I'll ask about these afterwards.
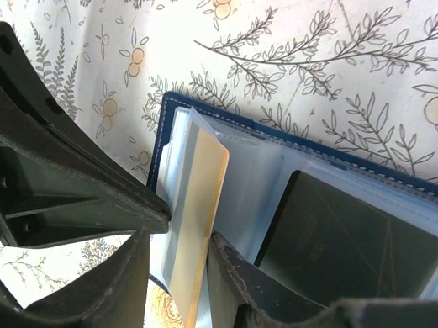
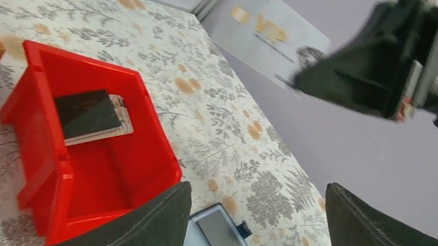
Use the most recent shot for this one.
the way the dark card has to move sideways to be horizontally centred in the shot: right.
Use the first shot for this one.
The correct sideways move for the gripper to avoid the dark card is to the left.
